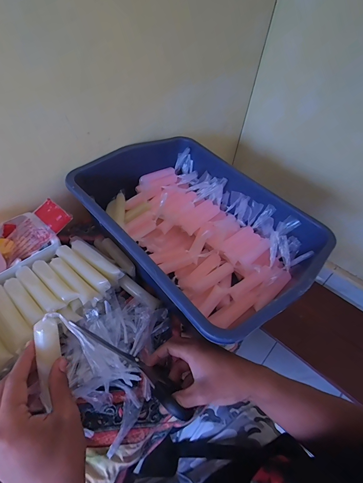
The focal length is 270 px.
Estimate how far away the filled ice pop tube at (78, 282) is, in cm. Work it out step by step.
Endpoints: (50, 261), (95, 303)
Real size ≈ 11.1 cm
Size in pixels = √((95 - 50)² + (303 - 261)²) = 62 px
Depth = focal length × real size / size in pixels = 270 × 11.1 / 62 = 48.3 cm
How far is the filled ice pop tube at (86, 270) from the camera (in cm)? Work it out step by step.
Endpoints: (59, 247), (107, 290)
Real size ≈ 12.0 cm
Size in pixels = √((107 - 59)² + (290 - 247)²) = 64 px
Depth = focal length × real size / size in pixels = 270 × 12.0 / 64 = 50.6 cm
